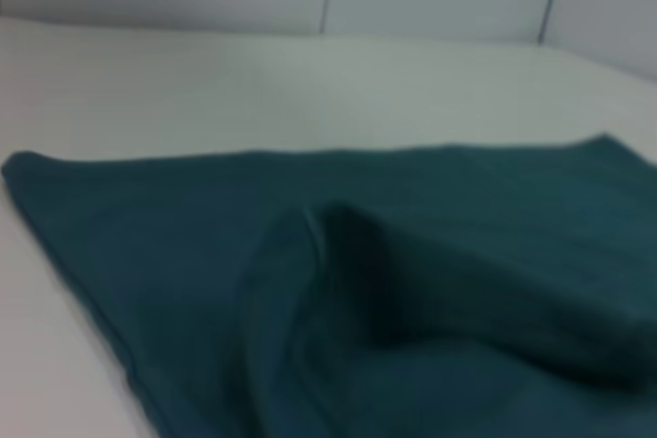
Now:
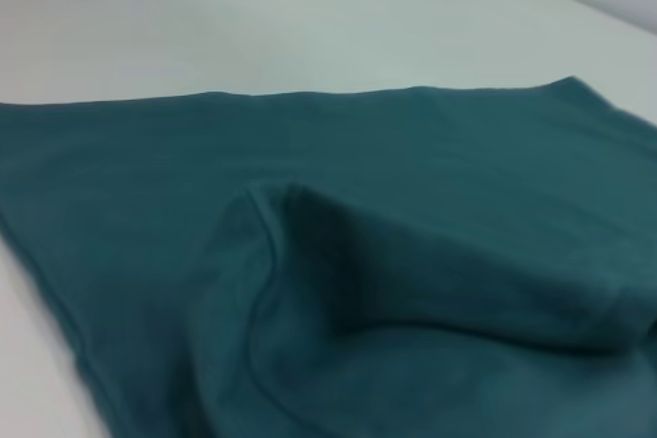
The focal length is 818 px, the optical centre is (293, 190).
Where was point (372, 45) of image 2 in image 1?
[450, 127]
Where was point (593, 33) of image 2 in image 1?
out of view
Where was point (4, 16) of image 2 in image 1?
[94, 103]
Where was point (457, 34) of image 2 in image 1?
[536, 116]
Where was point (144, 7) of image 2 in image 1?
[225, 93]
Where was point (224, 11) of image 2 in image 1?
[302, 96]
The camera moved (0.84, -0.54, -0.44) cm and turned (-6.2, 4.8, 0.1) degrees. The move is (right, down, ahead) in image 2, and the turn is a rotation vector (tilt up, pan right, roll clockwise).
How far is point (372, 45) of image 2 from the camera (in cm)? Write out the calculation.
Match in image 1: (450, 127)
Lens distortion: small
Without the rotation = (450, 127) rotated by (6.2, -4.8, -0.1) degrees = (381, 38)
Disparity in x = 381 − 372 = 9 px, too small to triangulate
Depth ≈ 75.2 cm
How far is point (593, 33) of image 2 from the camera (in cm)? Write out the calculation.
Match in image 1: out of view, so can't triangulate
Depth ≈ 95.7 cm
